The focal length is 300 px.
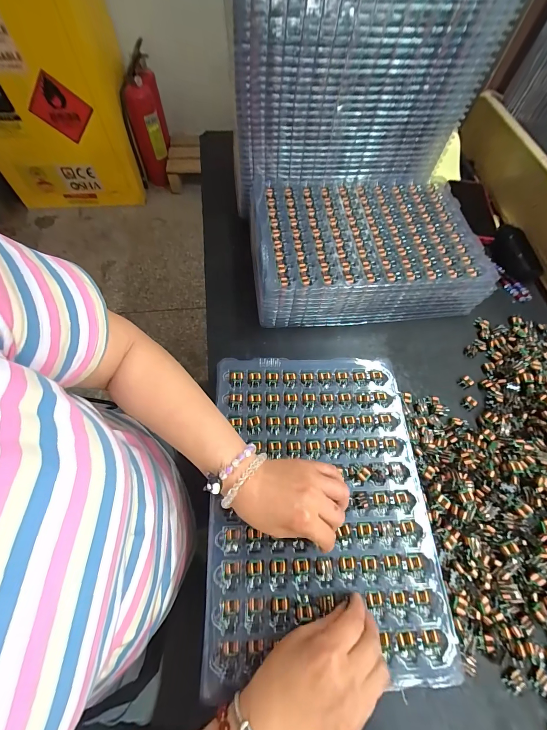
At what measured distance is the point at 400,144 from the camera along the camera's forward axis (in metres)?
0.475

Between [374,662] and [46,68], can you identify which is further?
[46,68]

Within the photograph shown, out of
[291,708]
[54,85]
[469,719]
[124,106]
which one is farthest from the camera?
[124,106]

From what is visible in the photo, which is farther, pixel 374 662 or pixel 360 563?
pixel 360 563

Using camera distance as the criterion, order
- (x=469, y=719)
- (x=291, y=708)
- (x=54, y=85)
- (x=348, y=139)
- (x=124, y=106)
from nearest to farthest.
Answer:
(x=291, y=708) < (x=469, y=719) < (x=348, y=139) < (x=54, y=85) < (x=124, y=106)

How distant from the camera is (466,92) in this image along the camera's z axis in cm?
42.1

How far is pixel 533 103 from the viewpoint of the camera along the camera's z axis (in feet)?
4.149

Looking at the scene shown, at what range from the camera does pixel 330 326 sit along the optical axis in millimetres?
475

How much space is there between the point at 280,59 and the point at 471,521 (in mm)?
576

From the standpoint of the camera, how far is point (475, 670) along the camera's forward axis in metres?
0.292

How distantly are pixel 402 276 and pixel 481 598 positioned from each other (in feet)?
1.252

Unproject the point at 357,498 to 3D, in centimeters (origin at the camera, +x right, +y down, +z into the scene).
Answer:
(9.5, 15.0, 34.3)

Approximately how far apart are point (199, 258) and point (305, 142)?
1118mm

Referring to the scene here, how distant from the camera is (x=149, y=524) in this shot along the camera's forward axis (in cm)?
29.9

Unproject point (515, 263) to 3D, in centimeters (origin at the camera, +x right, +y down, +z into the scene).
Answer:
(42.7, -18.0, 53.6)

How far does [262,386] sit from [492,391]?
1.050 feet

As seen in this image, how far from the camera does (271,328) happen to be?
468 millimetres

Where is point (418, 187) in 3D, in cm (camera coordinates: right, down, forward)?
(24.3, -29.8, 51.1)

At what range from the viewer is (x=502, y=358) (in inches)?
17.71

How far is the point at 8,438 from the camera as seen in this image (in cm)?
16.3

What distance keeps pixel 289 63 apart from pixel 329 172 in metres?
0.156

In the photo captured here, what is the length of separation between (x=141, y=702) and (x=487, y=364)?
65.5cm

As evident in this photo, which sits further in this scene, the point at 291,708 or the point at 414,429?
the point at 414,429
